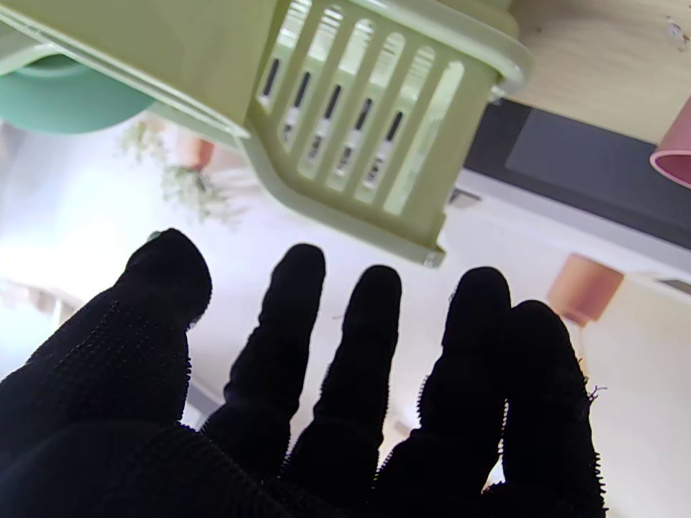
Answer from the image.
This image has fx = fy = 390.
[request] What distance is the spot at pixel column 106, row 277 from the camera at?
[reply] Its depth is about 90.9 cm.
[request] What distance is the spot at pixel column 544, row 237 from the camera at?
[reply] Its depth is about 59.9 cm.
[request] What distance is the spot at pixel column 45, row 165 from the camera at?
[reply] Its depth is about 90.8 cm.
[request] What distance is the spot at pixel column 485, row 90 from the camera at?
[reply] Its depth is about 25.9 cm.
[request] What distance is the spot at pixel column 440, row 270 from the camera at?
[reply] Its depth is about 67.1 cm.
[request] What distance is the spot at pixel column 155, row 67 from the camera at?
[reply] Its depth is about 17.9 cm.
